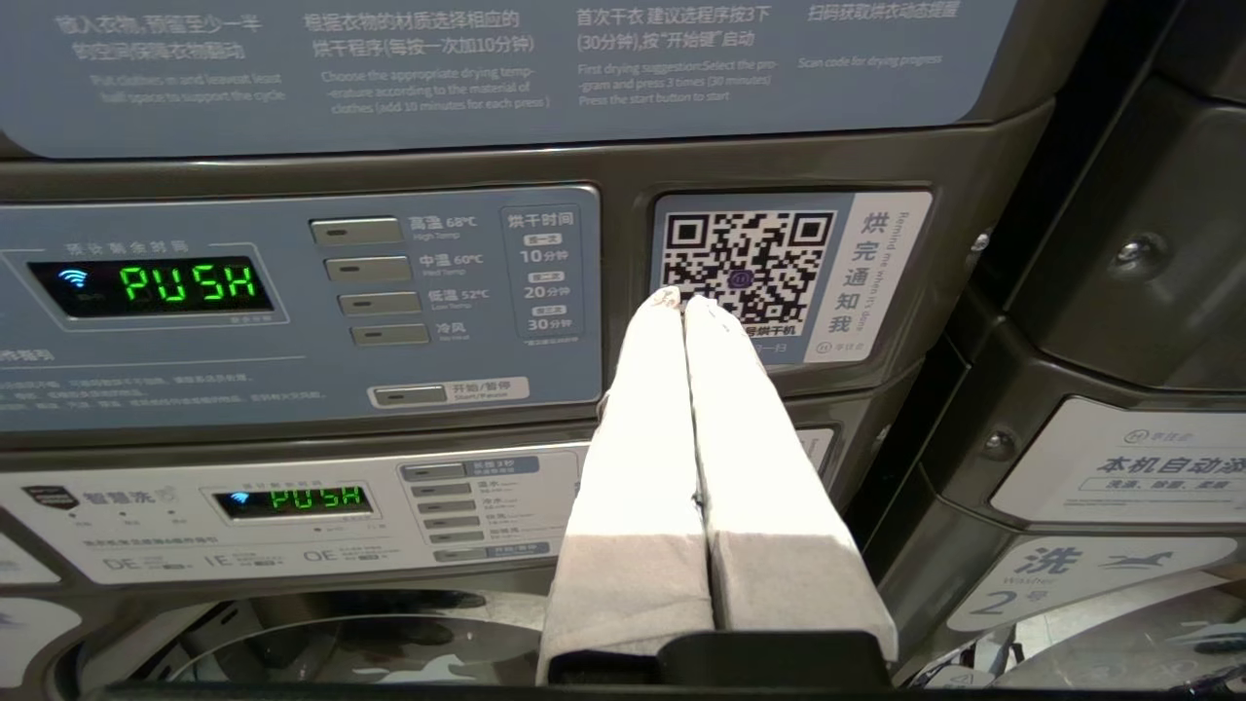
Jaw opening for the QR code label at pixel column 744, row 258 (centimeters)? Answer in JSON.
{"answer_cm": 9.7}
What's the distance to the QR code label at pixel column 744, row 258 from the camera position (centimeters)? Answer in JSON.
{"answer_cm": 23.3}
